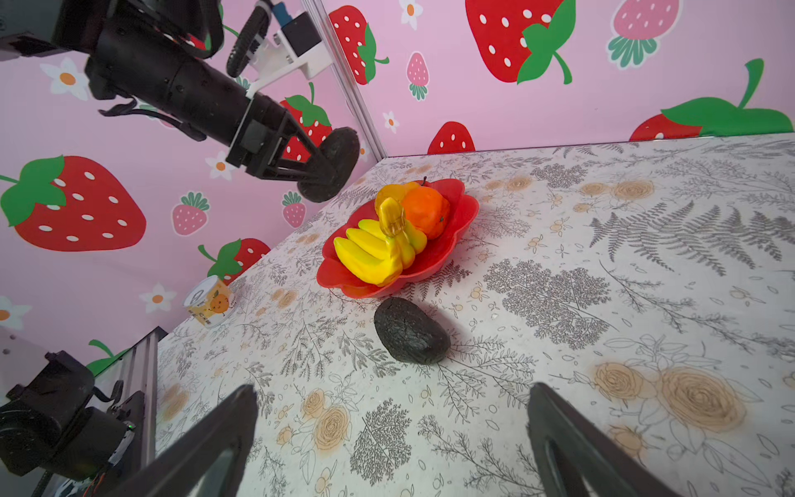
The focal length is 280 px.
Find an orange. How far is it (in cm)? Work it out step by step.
Pixel: (426, 206)
Opposite edges: (406, 192), (445, 226)
Size in pixels = √((445 - 406)² + (226 - 192)²) = 52 px
Physical size ≈ 7.4 cm
Depth = focal length × physical size / size in pixels = 280 × 7.4 / 52 = 39.8 cm
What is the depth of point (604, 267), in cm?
28.1
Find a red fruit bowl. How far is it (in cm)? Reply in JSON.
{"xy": [335, 276], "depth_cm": 39.5}
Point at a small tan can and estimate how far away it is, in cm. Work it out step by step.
Pixel: (208, 302)
Opposite edges: (196, 286), (225, 318)
Size in pixels = √((225 - 196)² + (318 - 286)²) = 43 px
Physical size ≈ 8.2 cm
Depth = focal length × physical size / size in pixels = 280 × 8.2 / 43 = 53.4 cm
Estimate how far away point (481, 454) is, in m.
0.211
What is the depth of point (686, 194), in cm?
30.3
